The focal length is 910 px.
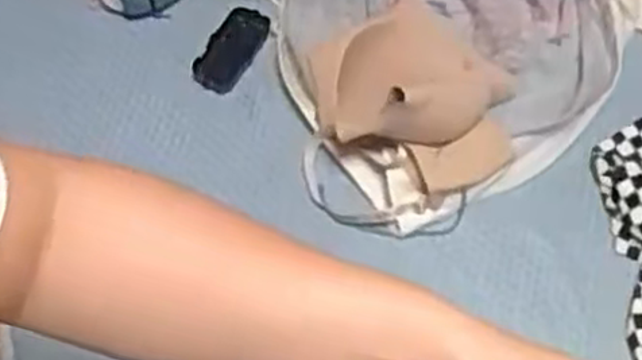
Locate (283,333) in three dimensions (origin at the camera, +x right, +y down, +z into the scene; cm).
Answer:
(-1.6, 6.7, 40.8)

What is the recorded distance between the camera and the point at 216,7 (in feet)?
3.648

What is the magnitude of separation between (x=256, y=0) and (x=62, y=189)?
0.711 metres

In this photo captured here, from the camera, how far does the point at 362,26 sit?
1033 mm

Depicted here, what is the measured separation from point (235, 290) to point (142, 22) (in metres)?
0.755

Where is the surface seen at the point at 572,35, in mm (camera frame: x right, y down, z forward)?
(285, -164, 1009)

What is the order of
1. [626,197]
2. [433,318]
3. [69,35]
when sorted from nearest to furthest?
[433,318]
[626,197]
[69,35]

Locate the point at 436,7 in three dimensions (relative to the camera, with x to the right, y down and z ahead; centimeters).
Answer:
(13.3, -20.0, 104.1)

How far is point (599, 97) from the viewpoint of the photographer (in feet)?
3.234

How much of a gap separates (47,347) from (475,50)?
0.546 m

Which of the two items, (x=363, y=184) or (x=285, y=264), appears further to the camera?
(x=363, y=184)

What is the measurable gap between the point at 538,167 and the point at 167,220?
25.23 inches

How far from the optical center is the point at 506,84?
1.016 m

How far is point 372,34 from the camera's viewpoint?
1.016 meters

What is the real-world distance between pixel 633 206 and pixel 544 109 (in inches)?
5.63

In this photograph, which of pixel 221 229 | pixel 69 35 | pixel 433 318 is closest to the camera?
pixel 433 318

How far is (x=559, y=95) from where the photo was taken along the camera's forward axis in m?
0.997

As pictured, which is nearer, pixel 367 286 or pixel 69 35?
pixel 367 286

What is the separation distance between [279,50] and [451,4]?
207 millimetres

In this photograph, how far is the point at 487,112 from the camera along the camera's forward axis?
1010 mm

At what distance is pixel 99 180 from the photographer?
1.424ft

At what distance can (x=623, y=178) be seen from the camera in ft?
3.187

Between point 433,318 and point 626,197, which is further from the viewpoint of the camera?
point 626,197
